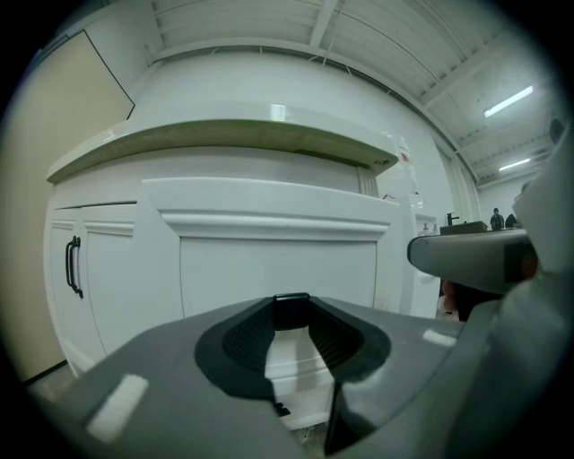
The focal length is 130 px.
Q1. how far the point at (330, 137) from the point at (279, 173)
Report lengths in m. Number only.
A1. 0.095

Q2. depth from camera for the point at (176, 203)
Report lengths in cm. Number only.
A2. 9.8

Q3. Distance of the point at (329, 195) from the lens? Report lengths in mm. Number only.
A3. 124

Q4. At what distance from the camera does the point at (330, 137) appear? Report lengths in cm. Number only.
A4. 17.5

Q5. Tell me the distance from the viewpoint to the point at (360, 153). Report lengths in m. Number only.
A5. 0.201

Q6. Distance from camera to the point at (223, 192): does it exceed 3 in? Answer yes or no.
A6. Yes.

